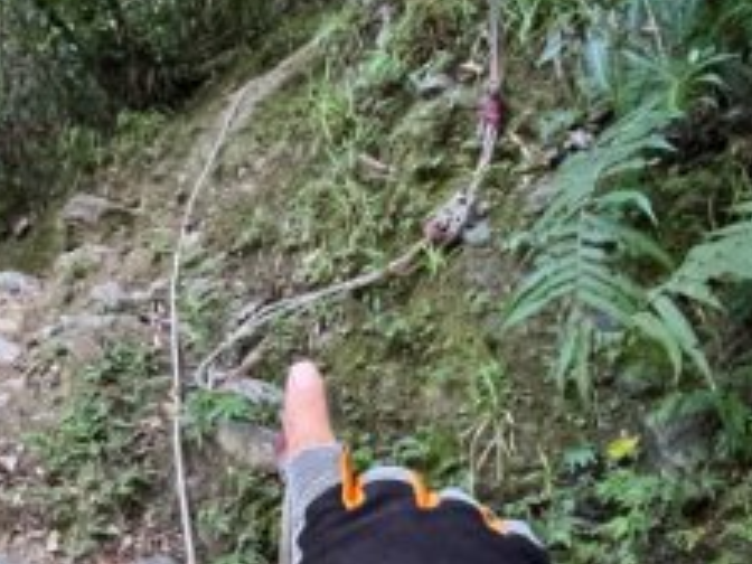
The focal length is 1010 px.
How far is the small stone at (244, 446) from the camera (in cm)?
62.0
